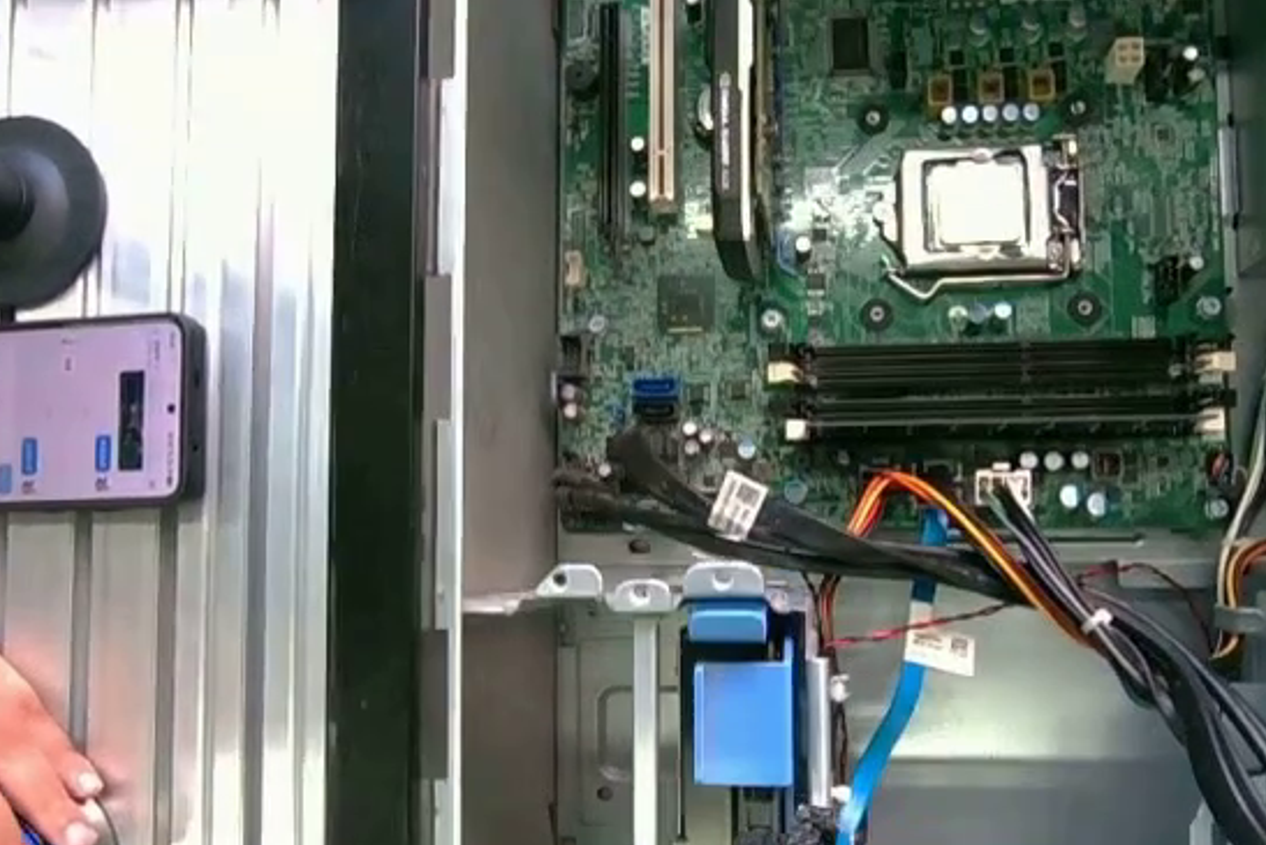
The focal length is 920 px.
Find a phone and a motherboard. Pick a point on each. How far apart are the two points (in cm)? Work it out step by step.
Phone: pixel (93, 401), depth ≈ 37.4 cm
Motherboard: pixel (892, 216), depth ≈ 33.8 cm
Difference in the image plane ≈ 32.8 cm
Depth difference = 37.4 − 33.8 = 3.6 cm
Total distance = √(difference in the image plane² + depth difference²) = √(32.8² + 3.6²) = 33.0 cm
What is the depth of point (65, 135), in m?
0.391
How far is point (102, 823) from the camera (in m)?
0.375
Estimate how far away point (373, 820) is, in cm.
18.7
